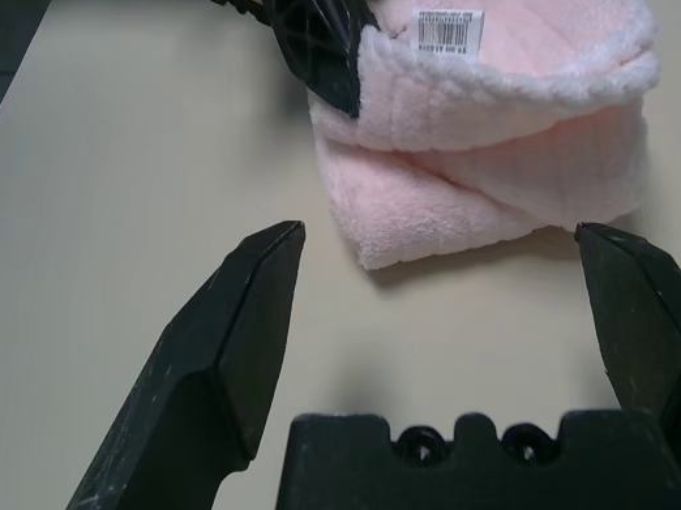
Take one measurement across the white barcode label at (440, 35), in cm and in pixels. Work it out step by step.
Real span ≈ 2.1 cm
Edge pixels: (416, 35), (482, 35)
Span in pixels = 482 − 416 = 66 px
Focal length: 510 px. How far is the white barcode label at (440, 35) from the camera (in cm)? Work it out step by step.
Distance from the camera = focal length × real span / span in pixels = 510 × 2.1 / 66 = 16.2 cm
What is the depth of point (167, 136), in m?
0.214
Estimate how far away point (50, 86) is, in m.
0.232
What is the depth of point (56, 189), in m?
0.194
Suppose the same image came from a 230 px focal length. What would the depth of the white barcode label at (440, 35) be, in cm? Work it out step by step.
Distance from the camera = focal length × real span / span in pixels = 230 × 2.1 / 66 = 7.3 cm
